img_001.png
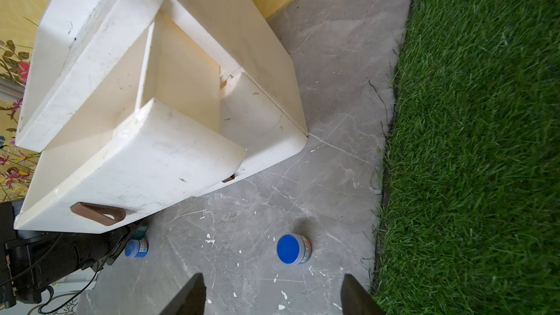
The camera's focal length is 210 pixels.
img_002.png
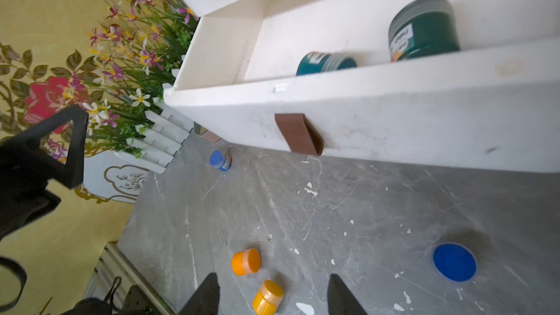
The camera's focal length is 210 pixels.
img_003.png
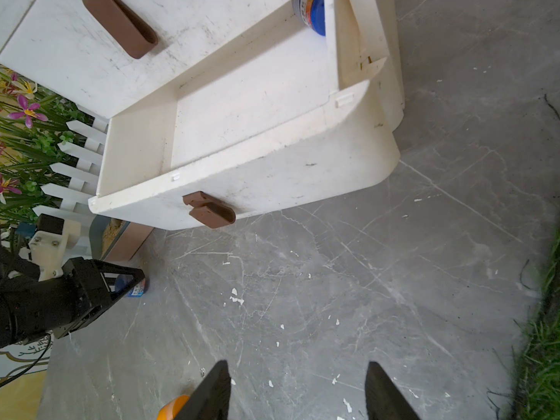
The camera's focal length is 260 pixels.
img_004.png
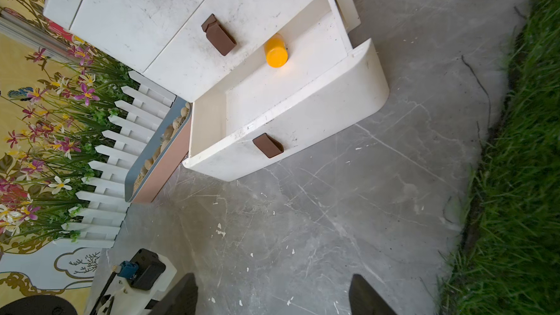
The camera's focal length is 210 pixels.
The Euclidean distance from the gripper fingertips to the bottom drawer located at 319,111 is 0.168 meters.
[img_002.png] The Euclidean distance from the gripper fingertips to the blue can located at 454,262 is 0.206 meters.
